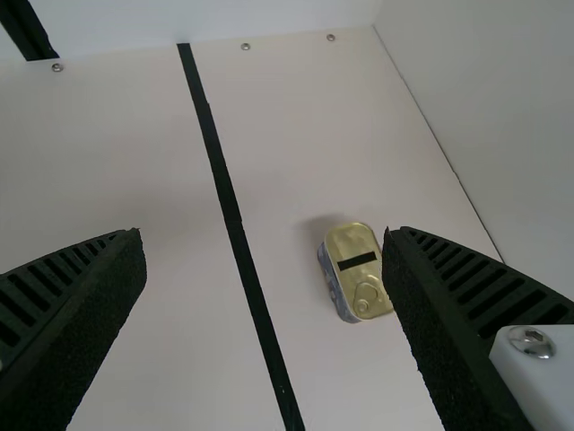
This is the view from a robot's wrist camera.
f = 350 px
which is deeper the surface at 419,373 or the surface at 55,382 the surface at 419,373
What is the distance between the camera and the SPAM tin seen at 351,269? 0.361 metres
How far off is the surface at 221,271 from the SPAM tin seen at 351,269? 0.139 metres
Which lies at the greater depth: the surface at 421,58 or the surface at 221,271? the surface at 421,58
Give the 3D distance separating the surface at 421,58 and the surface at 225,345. 0.459 metres
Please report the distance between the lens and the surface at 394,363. 0.372 metres
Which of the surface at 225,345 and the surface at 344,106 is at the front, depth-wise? the surface at 225,345
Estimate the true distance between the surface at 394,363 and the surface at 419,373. 0.029 metres
